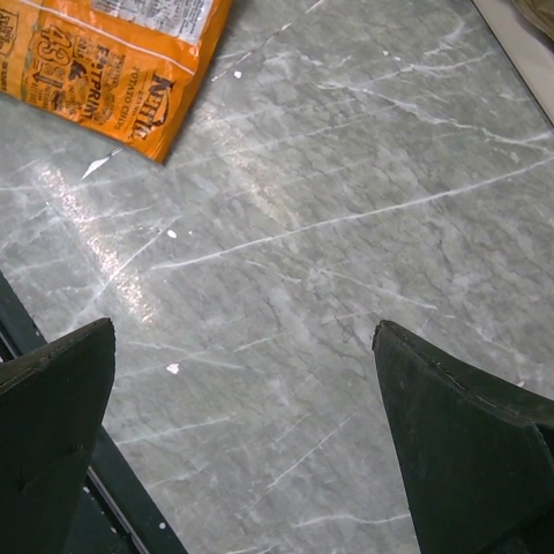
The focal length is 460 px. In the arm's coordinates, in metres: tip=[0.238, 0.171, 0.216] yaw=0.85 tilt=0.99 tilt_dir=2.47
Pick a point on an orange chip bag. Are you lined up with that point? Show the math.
Orange chip bag: at (118, 66)
Spot straight below the gripper: (276, 327)
Error right in the picture ≈ -0.121 m
Error up in the picture ≈ 0.203 m
Picture right, in the arm's axes = (cos(yaw), sin(yaw)) = (cos(0.85), sin(0.85)) = (0.660, 0.751)
Picture up, in the arm's axes = (-sin(yaw), cos(yaw)) = (-0.751, 0.660)
Move = error right · picture right + error up · picture up = -0.121 · (0.660, 0.751) + 0.203 · (-0.751, 0.660) = (-0.232, 0.043) m
New position = tip + move = (0.238, 0.171) + (-0.232, 0.043) = (0.006, 0.214) m
Length of the move = √((-0.232)² + 0.043²) = 0.236 m
Lined up (within 0.02 m)? 0.236 ≥ 0.02, so no
